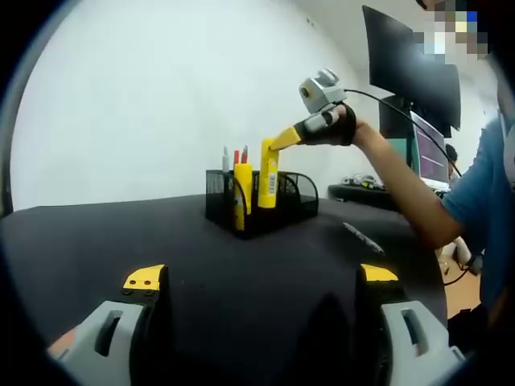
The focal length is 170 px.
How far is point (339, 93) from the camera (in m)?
0.242
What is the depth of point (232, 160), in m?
0.693
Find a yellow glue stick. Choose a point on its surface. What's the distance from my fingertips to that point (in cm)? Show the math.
Where the fingertips would meet: pixel (257, 259), depth ≈ 12.4 cm
Yellow glue stick: pixel (267, 197), depth ≈ 27.7 cm
Ahead = object depth - fingertip depth = 27.7 - 12.4 = 15.3 cm
Right of the fingertips ≈ 1.4 cm
Down from the fingertips ≈ -4.5 cm
Distance = √(ahead² + right² + down²) = √(15.3² + 1.4² + (-4.5)²) = 16.0 cm
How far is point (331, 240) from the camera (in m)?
0.250
